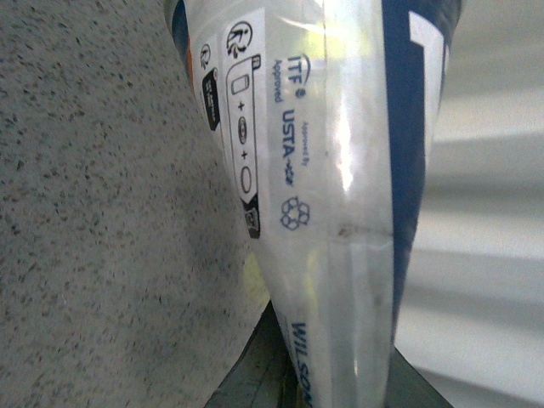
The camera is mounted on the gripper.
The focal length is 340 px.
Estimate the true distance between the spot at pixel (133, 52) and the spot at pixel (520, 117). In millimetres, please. about 369 millimeters
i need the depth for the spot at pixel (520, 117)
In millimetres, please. about 344 millimeters
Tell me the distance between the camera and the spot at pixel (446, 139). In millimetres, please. about 385 millimeters
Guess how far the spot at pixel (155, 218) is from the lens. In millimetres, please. about 186 millimeters
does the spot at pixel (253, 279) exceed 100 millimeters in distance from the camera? yes
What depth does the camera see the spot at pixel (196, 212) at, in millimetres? about 210 millimeters
